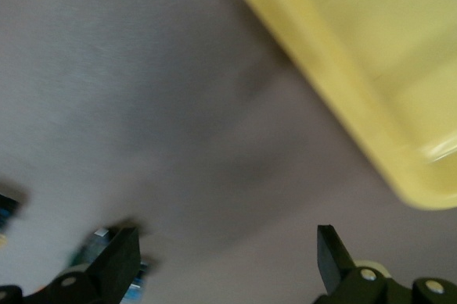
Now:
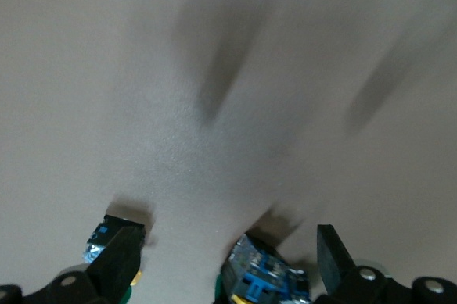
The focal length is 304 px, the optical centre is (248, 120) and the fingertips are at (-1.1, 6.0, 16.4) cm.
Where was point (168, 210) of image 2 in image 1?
[44, 197]
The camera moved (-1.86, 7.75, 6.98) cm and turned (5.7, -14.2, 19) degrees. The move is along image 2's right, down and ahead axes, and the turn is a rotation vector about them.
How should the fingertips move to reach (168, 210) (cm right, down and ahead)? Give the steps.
In image 1: (44, 197)
Lens distortion: small
Without the rotation = (44, 197) rotated by (-5.7, 14.2, -19) degrees = (169, 266)
Shift in y = 266 − 210 = 56 px
Pixels from centre = 266 − 120 = 146 px
Depth = (focal length × move down − pixels from centre × move ahead) / shift = (304 × 7.75 − 146 × 6.98) / 56 = (2356 − 1019.08) / 56 = 1336.92 / 56 = 23.9 cm
Right of the camera = (x − centre x) × depth / focal length = (168 − 248) × 23.9 / 304 = -6.3 cm
Down from the camera = (y − centre y) × depth / focal length = (210 − 120) × 23.9 / 304 = 7.1 cm
From the fingertips = (right, down, depth) − fingertips = (-6.3, 7.1, 23.9) − (-1.1, 6.0, 16.4) = (-5.2, 1.1, 7.5) cm
Between the fingers? no
